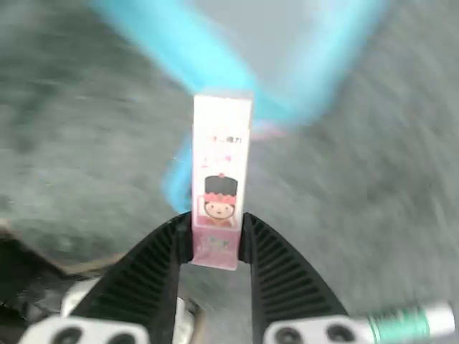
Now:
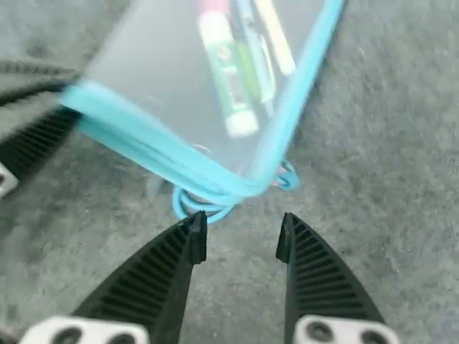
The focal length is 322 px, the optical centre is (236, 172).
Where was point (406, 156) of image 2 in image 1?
out of view
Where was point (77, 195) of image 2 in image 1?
[78, 77]
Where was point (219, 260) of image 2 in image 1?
hidden
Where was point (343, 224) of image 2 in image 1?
[391, 158]
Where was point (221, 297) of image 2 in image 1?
hidden
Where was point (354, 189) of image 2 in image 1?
[414, 117]
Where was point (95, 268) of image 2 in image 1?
[96, 168]
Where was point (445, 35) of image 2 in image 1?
out of view
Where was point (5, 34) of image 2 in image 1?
out of view
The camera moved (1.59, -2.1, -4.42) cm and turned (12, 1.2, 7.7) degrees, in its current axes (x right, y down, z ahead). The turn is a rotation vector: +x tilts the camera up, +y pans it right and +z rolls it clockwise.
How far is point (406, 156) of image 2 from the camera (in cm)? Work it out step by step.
Match in image 1: out of view, so can't triangulate
Depth ≈ 28.4 cm
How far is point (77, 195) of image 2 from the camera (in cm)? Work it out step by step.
Match in image 1: (78, 77)
Lens distortion: small
Corrected for the turn = (78, 77) rotated by (-12, -1.2, -7.7) degrees = (68, 168)
Parallax in y = 168 − 195 = -27 px
Pixels from centre = 168 − 172 = -4 px
Depth = (focal length × move down − pixels from centre × move ahead) / parallax = (322 × (-2.1) − (-4) × (-4.42)) / (-27) = (-676.2 − 17.68) / (-27) = -693.88 / (-27) = 25.7 cm
